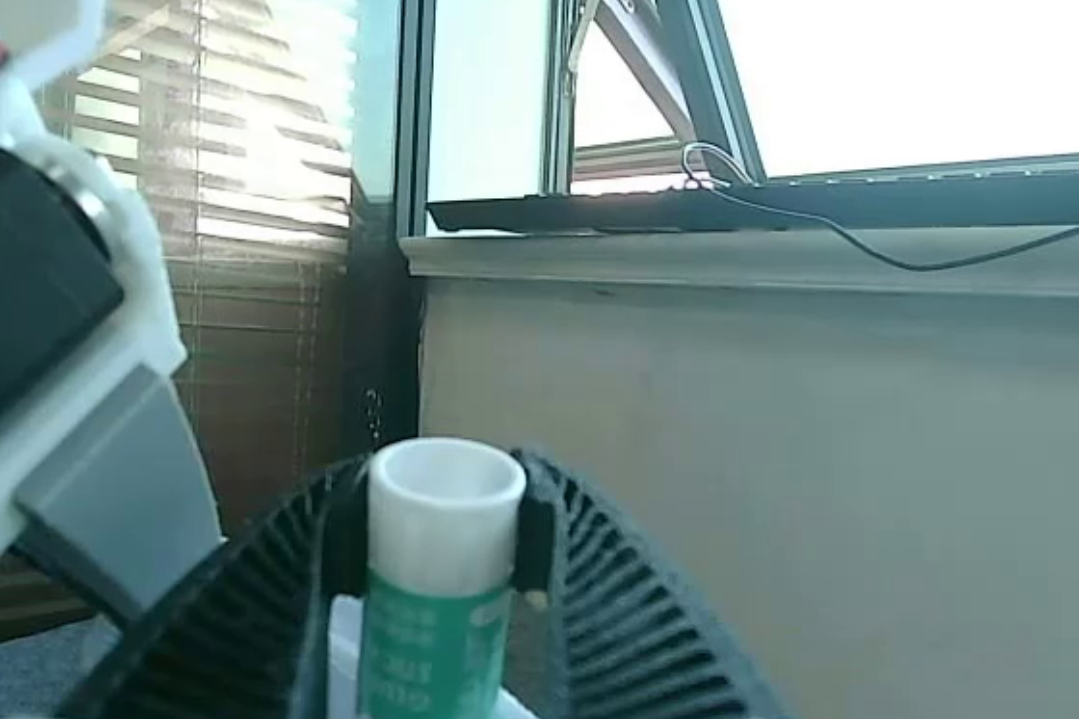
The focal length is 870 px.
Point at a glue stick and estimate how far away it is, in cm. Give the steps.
Position in the image: (440, 621)
Opposite edges: (363, 605), (510, 613)
Size in pixels = √((510 − 363)² + (613 − 605)²) = 147 px
Real size ≈ 1.9 cm
Depth = focal length × real size ÷ size in pixels = 870 × 1.9 ÷ 147 = 11.2 cm
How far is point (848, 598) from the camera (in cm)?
44.4
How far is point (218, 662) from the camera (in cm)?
8.6
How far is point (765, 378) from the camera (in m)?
0.46
